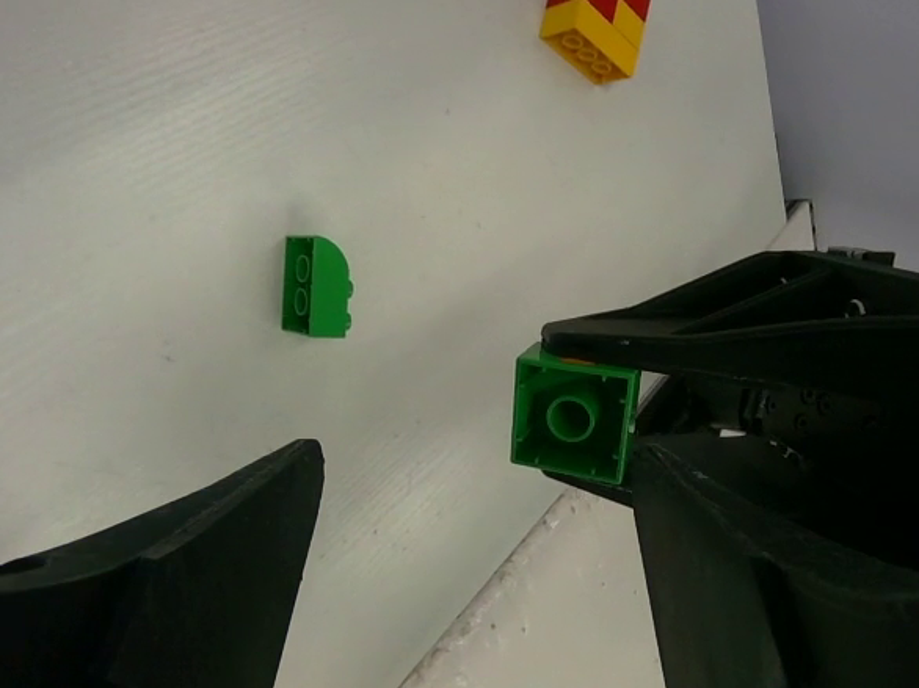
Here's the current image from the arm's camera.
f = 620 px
(1) Does the green lego located at 573,419 fail to be nearer the lens than the yellow lego located at 584,35?
Solution: no
(2) Would shifting the gripper to the right, as the camera sees it, shrink its sideways misalignment with the yellow lego located at 584,35?
Solution: yes
(3) If a waterline drawn on the image rose steadily from its bottom edge, which of the yellow lego located at 584,35 or the green lego located at 573,419 would it reach first?
Solution: the green lego
